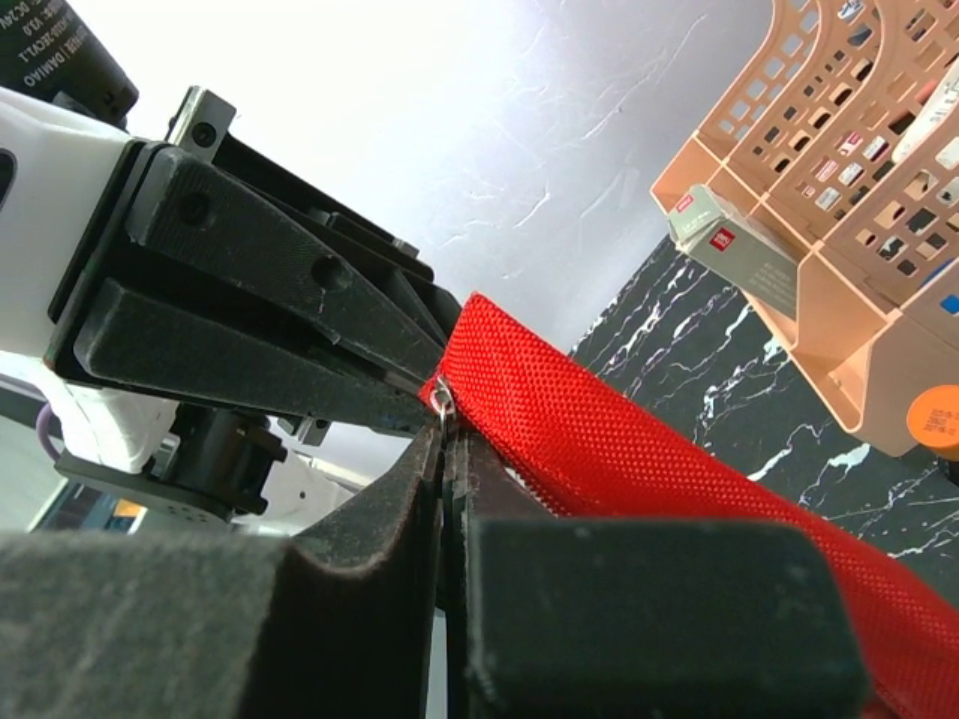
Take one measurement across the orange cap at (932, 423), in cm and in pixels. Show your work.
Actual size ≈ 2.7 cm
Edge pixels: (932, 388), (932, 450)
Size in the image = 450 − 388 = 62 px
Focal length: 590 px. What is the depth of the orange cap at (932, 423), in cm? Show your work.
Depth = focal length × actual size ÷ size in the image = 590 × 2.7 ÷ 62 = 25.7 cm
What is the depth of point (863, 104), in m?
0.383
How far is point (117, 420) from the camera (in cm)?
36.5
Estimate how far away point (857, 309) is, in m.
0.381
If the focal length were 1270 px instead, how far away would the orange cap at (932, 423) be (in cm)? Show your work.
Depth = focal length × actual size ÷ size in the image = 1270 × 2.7 ÷ 62 = 55.3 cm
